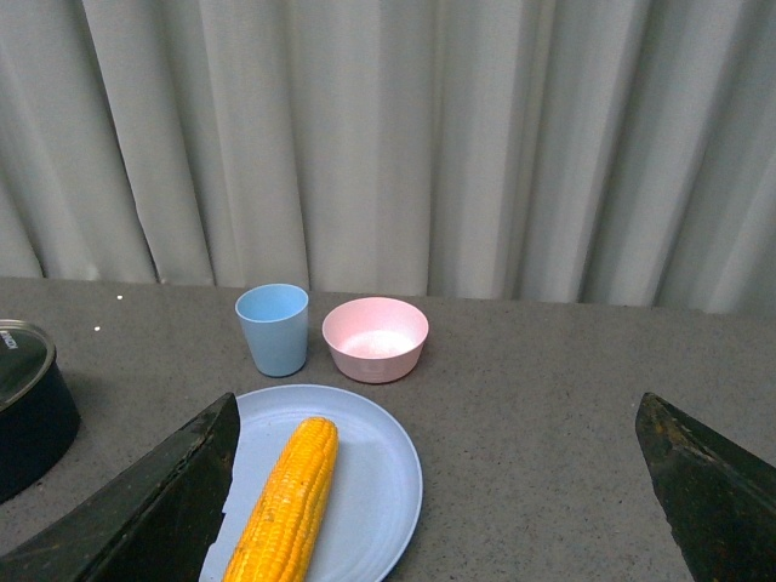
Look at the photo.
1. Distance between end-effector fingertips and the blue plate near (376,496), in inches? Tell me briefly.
Close to 13.0 inches.
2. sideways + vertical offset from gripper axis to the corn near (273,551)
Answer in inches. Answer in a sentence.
The gripper should go 3.2 inches to the left and 8.9 inches down.
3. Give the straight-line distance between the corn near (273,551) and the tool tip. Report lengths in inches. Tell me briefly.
roughly 10.4 inches
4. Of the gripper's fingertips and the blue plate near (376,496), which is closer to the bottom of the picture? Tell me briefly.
The blue plate near (376,496) is closer to the bottom edge than the gripper's fingertips.
